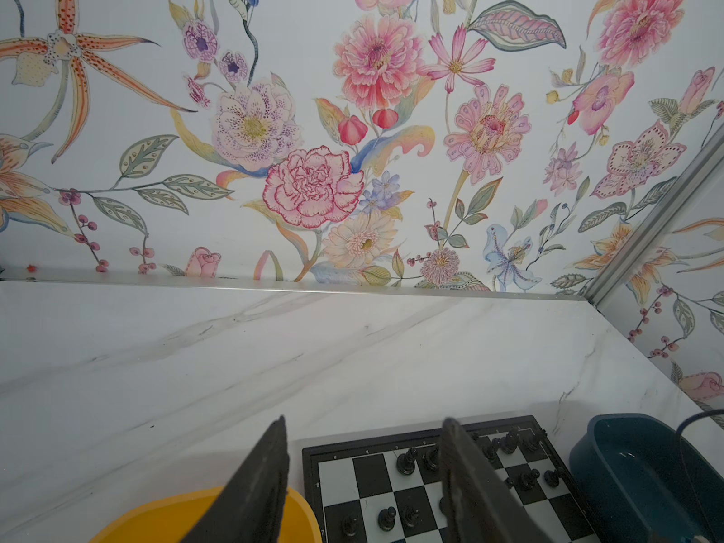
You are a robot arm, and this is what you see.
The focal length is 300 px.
- distance camera to the spot at (400, 443): 0.351 m.
- nearer item, the spot at (233, 66) vs the spot at (694, 86): The spot at (233, 66).
- the spot at (108, 502) depth from viewpoint: 0.272 m.
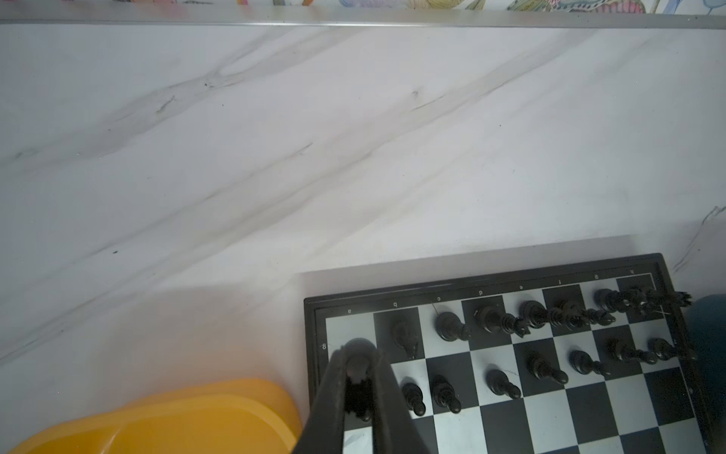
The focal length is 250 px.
- distance camera to the spot at (365, 135): 0.247 m.
- nearer item, the spot at (196, 33) vs the spot at (86, 197): The spot at (86, 197).
- the spot at (68, 429) depth from viewpoint: 0.125 m.
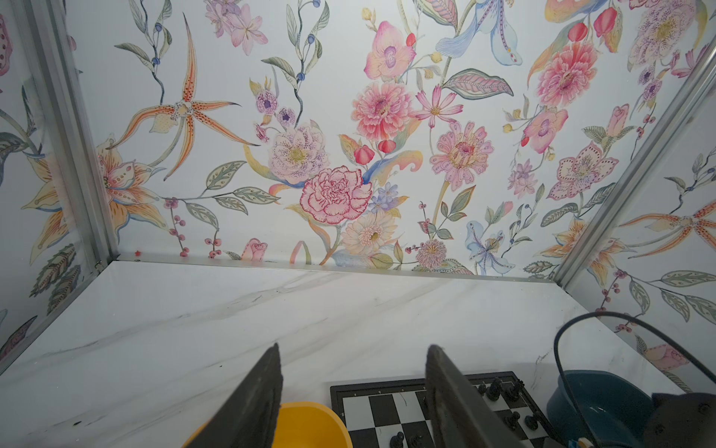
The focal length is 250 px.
- distance camera to the spot at (94, 229): 0.461 m.
- nearer item, the spot at (385, 151) vs the spot at (383, 411): The spot at (383, 411).
- the spot at (279, 194) depth from viewpoint: 0.535 m.
